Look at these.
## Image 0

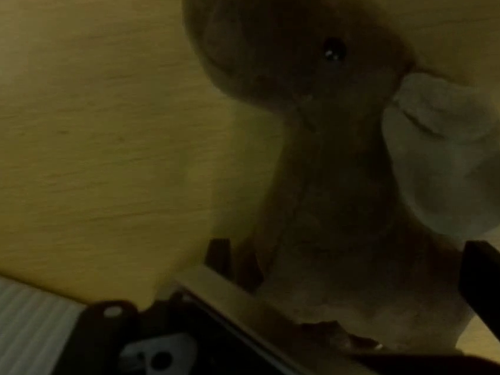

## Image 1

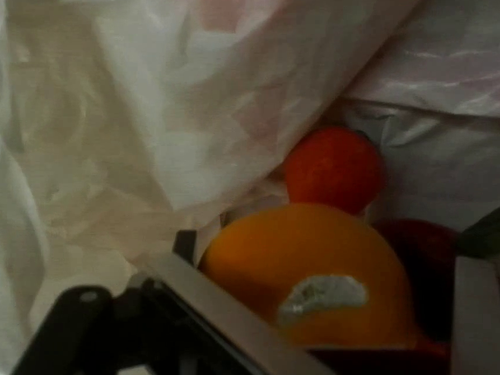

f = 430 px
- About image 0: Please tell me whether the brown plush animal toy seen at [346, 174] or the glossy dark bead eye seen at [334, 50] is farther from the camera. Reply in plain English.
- Of the brown plush animal toy seen at [346, 174] and the glossy dark bead eye seen at [334, 50], the one with the larger depth is the brown plush animal toy.
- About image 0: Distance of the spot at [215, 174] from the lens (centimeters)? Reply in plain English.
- From the lens, the spot at [215, 174] is about 20.1 cm away.
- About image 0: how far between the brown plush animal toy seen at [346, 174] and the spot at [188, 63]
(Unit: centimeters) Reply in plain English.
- The distance of the brown plush animal toy seen at [346, 174] from the spot at [188, 63] is about 8.2 cm.
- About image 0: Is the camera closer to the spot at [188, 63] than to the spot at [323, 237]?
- no
